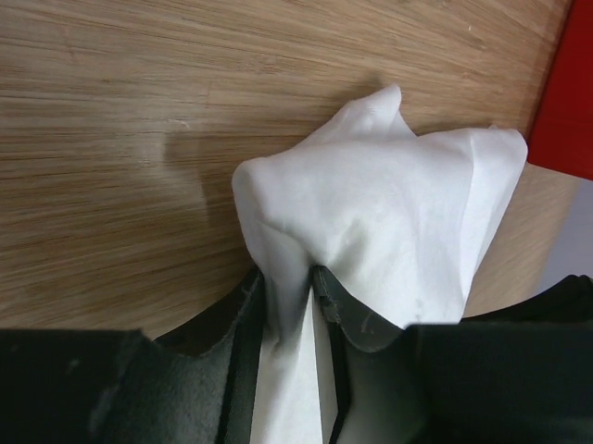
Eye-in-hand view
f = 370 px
Query: Along the viewing direction, how far away is point column 524, row 209? A rough figure will do.
Result: I'd say 16 inches.
Query: What is the distance between the camera and point column 352, row 79? A rough figure will do.
Result: Maybe 6 inches.
Query: Distance of point column 121, row 67 from camera < 2 inches? Yes or no?
Result: no
